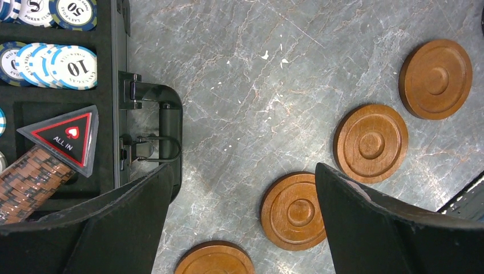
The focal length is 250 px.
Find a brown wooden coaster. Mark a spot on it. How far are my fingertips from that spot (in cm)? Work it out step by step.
Where the fingertips would meet: pixel (242, 168), depth ≈ 14.9 cm
Brown wooden coaster: pixel (436, 72), depth ≈ 34.0 cm
Ahead = object depth - fingertip depth = 34.0 - 14.9 = 19.1 cm
Right of the fingertips ≈ 26.7 cm
Down from the fingertips ≈ -10.9 cm
Straight-line distance = √(ahead² + right² + down²) = √(19.1² + 26.7² + (-10.9)²) = 34.6 cm
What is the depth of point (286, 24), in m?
0.299
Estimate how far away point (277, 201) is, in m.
0.320
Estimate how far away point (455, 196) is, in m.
0.386
